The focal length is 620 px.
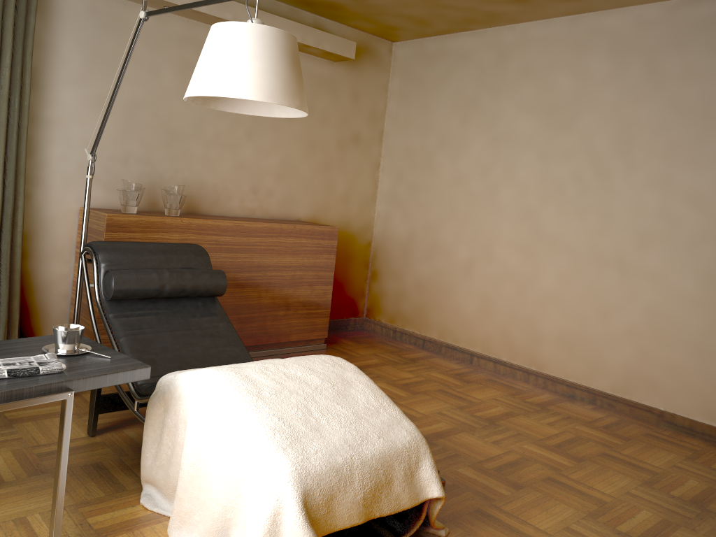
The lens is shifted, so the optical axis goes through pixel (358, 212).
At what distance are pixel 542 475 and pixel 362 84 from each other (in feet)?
11.0

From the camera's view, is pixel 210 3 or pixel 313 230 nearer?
pixel 210 3

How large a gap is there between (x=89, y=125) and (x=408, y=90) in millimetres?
2542

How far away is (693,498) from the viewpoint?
2637 millimetres

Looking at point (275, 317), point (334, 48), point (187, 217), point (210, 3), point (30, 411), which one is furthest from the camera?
point (334, 48)

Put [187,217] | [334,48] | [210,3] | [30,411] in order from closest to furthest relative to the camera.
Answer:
[210,3] → [30,411] → [187,217] → [334,48]

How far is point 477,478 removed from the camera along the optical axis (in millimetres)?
2607

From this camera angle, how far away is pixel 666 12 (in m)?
3.66

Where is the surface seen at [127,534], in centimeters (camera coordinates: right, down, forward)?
(-72, 101, 194)

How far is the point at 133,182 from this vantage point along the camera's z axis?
3526mm

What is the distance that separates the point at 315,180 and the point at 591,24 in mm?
2251

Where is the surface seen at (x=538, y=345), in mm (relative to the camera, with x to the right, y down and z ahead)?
(1206, 889, 4135)

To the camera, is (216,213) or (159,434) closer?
(159,434)

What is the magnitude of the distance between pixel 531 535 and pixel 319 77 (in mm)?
3517

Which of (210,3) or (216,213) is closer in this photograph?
(210,3)

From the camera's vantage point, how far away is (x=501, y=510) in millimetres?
2348

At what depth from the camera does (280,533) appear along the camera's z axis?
1.65m

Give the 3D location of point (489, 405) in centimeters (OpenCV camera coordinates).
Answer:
(77, 112, 360)

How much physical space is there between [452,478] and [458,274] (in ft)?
7.21

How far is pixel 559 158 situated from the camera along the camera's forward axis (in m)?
4.10

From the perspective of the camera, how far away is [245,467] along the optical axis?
1.77 meters

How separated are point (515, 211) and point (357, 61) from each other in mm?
1799

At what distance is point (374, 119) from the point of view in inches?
206
